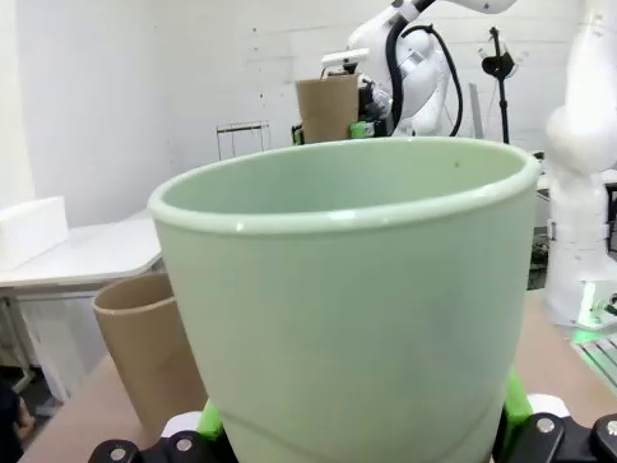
<question>Can you tell how far the surface at x=43, y=189 is from the camera, in metres?</question>
<answer>1.80 m.</answer>
<question>Can you tell how far the surface at x=483, y=313 is from the camera, in metres?</question>
<answer>0.07 m.</answer>
<question>Can you tell how far the surface at x=114, y=35 is from the camera, in metres?</question>
<answer>2.46 m.</answer>
<question>Can you tell how far the surface at x=268, y=273 is from the camera, in metres?</question>
<answer>0.06 m.</answer>
